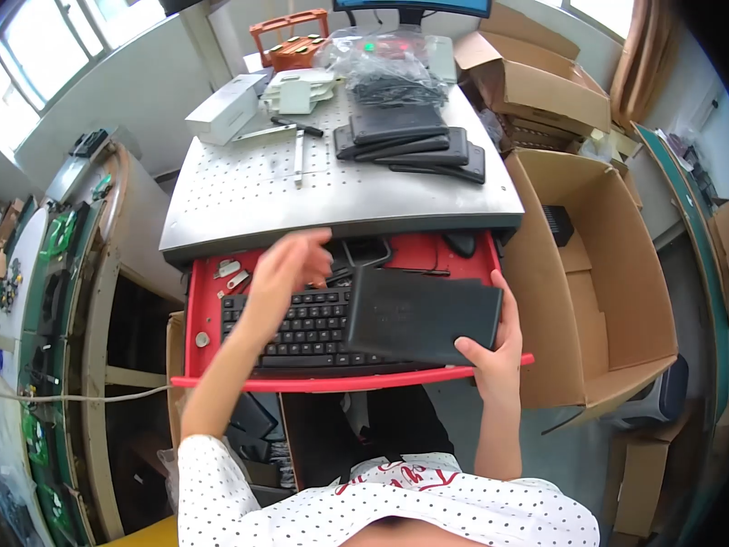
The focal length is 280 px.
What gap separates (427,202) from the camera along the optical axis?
420mm

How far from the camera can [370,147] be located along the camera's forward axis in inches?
17.08

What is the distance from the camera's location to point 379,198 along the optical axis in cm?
42.4

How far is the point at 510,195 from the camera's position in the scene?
42.6cm

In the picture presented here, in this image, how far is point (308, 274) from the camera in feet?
1.031

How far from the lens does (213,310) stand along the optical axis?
453 millimetres

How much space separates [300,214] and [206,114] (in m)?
0.324

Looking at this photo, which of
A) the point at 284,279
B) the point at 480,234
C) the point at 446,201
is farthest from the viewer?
the point at 480,234

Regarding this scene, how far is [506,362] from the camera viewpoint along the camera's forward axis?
252mm

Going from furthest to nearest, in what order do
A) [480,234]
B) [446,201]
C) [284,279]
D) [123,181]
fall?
[123,181]
[480,234]
[446,201]
[284,279]

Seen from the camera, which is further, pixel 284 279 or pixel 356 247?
pixel 356 247

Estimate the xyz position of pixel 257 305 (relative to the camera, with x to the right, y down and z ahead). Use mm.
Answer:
(-103, 30, 253)

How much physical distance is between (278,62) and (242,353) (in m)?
0.689

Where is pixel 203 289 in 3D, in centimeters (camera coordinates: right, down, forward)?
(-30.3, 2.8, 46.5)

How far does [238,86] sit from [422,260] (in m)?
0.536

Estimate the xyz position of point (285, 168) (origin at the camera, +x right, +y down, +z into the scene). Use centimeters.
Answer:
(-13.7, -18.7, 45.5)

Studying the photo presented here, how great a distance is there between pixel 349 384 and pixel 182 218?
40.9 centimetres

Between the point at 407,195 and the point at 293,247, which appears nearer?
the point at 293,247

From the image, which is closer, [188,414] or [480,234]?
[188,414]

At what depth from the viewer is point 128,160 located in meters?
0.714

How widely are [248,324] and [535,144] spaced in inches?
52.34

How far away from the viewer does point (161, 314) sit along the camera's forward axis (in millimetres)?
1218

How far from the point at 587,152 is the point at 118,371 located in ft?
6.237
